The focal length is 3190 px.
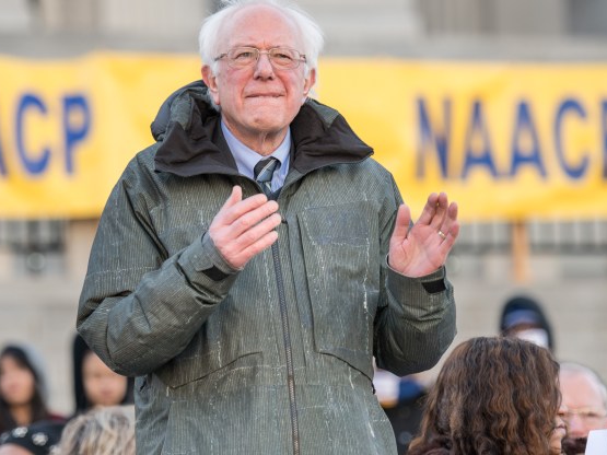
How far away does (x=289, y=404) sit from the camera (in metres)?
7.81

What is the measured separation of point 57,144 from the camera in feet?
73.8

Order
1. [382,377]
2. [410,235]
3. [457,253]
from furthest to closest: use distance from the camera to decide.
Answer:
[457,253] > [382,377] > [410,235]

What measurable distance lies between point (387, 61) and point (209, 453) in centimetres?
1629

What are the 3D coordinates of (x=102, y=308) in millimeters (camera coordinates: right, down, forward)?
(-505, 204, 7999)

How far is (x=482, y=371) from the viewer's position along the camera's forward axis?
29.4 ft

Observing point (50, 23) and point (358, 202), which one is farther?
point (50, 23)

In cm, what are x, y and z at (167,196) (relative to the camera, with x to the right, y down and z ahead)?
(-35, -8, 813)

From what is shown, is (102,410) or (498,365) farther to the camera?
(102,410)

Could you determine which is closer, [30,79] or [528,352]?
[528,352]

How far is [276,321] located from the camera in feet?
25.9

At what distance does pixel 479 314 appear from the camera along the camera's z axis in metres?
25.2

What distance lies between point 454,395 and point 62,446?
3216mm

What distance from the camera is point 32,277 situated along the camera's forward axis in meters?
25.0

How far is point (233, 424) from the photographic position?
7799 millimetres

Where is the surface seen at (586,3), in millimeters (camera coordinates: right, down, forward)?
(2878, -2272, 32460)

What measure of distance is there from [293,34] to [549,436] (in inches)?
57.8

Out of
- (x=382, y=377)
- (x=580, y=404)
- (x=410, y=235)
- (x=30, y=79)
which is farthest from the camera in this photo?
(x=30, y=79)

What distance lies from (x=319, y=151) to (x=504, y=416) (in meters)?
1.06

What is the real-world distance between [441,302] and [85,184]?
14788 mm

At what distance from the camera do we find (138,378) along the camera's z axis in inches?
330

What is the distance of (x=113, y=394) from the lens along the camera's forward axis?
1534 centimetres

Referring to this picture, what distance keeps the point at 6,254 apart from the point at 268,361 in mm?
17220
